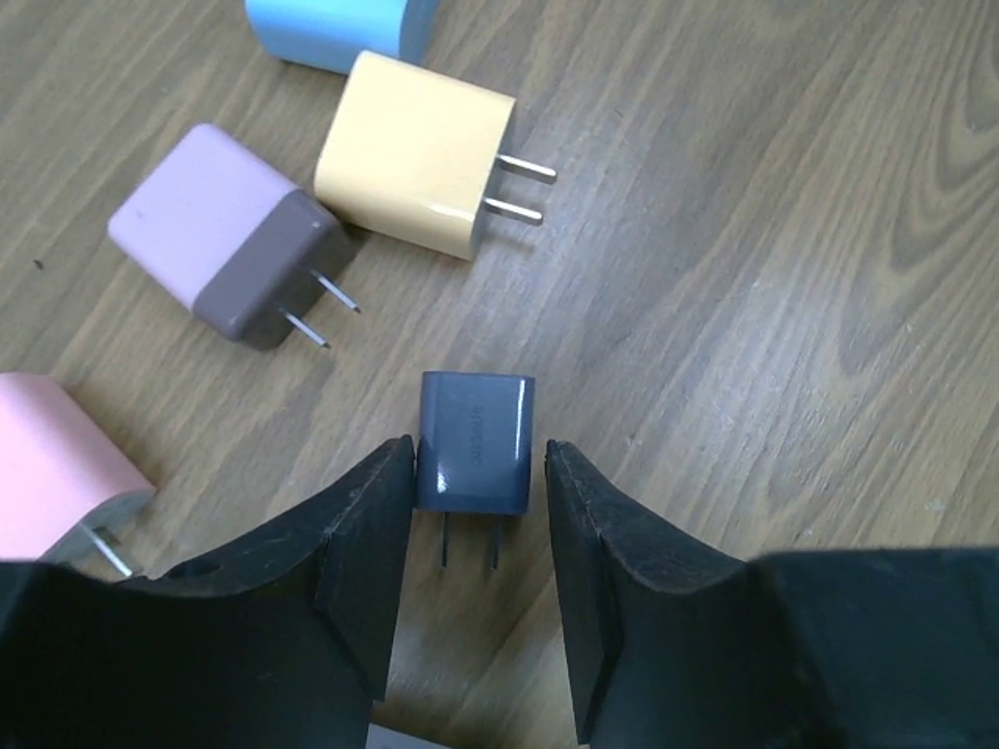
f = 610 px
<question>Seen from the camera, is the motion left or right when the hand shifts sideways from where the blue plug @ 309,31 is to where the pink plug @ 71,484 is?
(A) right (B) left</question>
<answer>B</answer>
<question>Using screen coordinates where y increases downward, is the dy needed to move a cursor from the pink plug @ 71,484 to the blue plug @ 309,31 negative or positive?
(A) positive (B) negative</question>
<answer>B</answer>
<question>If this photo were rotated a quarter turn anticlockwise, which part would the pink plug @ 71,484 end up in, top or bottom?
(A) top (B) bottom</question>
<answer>B</answer>
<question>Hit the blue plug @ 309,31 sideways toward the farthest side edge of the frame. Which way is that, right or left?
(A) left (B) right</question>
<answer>B</answer>
